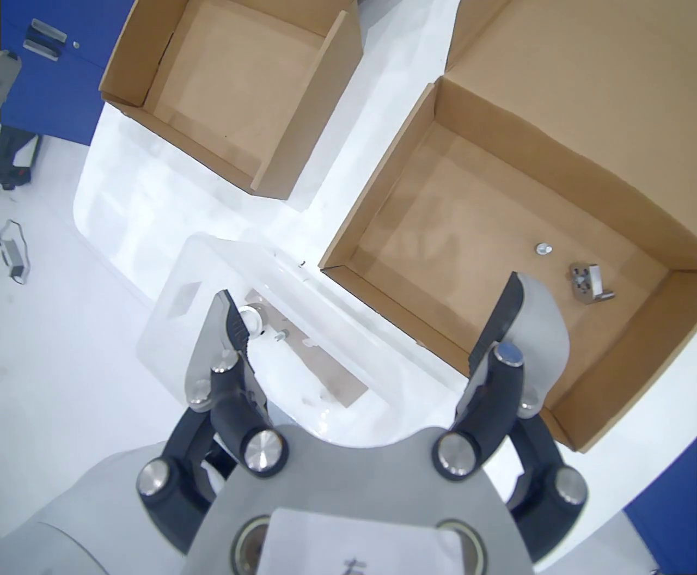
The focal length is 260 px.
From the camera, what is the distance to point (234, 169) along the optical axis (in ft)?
1.140

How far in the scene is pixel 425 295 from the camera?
0.317 meters

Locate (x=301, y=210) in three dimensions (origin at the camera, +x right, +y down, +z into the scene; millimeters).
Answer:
(-75, -87, 348)

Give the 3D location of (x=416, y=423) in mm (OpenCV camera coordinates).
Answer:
(75, 195, 339)

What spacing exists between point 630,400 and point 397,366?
0.225 meters

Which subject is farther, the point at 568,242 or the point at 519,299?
the point at 568,242

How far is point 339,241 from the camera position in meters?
0.271

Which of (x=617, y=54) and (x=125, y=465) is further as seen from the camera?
(x=125, y=465)

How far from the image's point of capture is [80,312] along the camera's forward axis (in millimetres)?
1465

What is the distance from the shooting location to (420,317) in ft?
1.053

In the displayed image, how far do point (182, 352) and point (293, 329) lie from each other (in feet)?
0.538

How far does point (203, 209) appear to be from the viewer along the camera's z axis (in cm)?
38.1

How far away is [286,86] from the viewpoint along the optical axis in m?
0.335

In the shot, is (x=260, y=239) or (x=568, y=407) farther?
(x=260, y=239)

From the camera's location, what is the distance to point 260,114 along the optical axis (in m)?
0.346

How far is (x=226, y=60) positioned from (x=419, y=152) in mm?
313

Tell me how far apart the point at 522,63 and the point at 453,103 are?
6.3 centimetres

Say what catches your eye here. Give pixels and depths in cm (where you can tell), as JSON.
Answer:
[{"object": "clear tray", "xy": [180, 304]}, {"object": "white ring", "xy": [254, 318]}, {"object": "metal bracket", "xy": [588, 282], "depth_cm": 25.9}, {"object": "cardboard box", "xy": [462, 208], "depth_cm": 29.9}]
